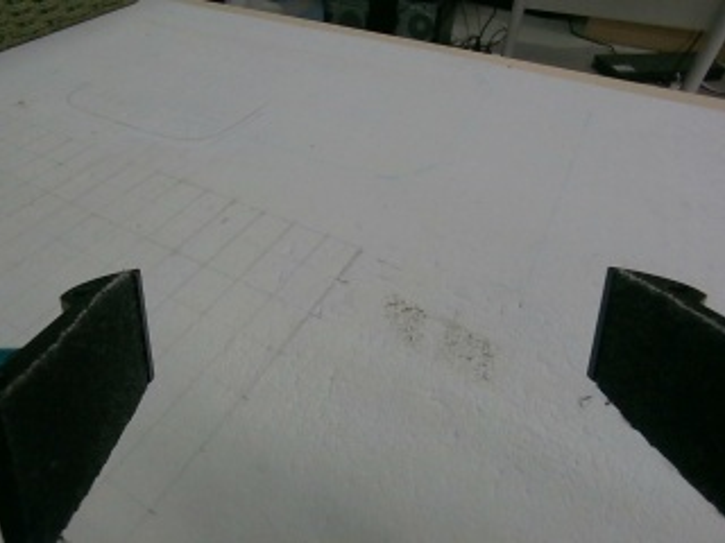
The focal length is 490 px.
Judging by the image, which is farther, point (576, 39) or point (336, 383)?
point (576, 39)

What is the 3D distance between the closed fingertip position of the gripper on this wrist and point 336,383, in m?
0.081

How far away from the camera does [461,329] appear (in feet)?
0.685

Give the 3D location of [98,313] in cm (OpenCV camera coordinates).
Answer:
(-4.1, 0.7, 7.4)

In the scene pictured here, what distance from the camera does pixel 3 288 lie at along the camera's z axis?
0.685 feet

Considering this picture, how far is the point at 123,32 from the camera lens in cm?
44.9

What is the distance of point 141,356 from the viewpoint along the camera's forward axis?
0.089 m

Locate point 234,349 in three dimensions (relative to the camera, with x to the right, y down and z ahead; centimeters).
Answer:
(-5.1, 3.1, 19.3)

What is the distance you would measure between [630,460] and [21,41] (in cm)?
54.3

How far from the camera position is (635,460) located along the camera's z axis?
172mm

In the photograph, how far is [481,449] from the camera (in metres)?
0.171

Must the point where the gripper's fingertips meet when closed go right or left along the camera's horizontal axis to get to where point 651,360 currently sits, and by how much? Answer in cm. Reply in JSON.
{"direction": "right", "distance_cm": 4.9}

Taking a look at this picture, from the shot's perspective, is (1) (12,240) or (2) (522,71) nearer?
(1) (12,240)

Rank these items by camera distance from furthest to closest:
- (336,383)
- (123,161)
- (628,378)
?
(123,161) > (336,383) > (628,378)

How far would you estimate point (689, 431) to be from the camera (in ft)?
0.259

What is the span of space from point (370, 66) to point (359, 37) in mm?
72

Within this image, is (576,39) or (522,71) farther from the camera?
(576,39)

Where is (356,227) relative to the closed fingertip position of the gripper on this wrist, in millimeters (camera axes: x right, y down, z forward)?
(-2, -29, 140)

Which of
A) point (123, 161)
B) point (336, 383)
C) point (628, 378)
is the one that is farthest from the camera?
point (123, 161)

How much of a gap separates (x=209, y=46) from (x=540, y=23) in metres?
2.466

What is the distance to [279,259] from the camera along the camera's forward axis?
23.2 cm

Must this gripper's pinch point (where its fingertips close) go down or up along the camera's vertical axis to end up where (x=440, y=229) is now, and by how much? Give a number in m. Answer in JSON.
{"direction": "up", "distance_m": 0.028}

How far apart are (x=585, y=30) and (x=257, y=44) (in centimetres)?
235.8

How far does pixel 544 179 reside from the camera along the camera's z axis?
0.292 metres

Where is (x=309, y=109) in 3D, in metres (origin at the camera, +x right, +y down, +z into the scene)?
(-0.038, -0.114, 0.344)

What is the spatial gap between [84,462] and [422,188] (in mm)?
236

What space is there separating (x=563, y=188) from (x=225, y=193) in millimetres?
189
